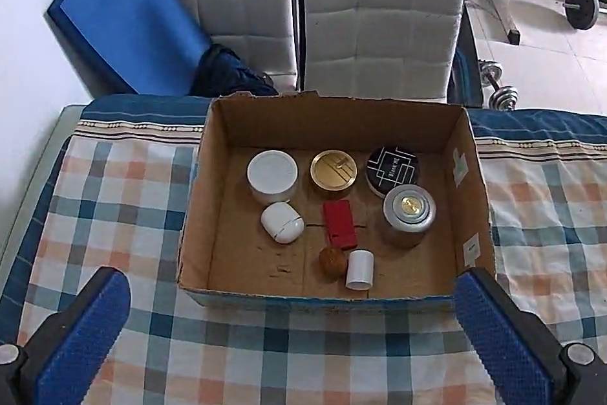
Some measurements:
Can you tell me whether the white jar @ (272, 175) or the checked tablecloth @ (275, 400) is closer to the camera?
checked tablecloth

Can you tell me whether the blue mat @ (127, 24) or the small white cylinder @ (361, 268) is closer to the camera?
small white cylinder

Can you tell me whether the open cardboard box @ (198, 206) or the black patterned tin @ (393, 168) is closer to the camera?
open cardboard box

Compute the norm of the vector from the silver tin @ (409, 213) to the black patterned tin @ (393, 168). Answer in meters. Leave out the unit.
0.08

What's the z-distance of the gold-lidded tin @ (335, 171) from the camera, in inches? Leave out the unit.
20

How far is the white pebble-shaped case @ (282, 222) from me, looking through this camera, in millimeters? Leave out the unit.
482

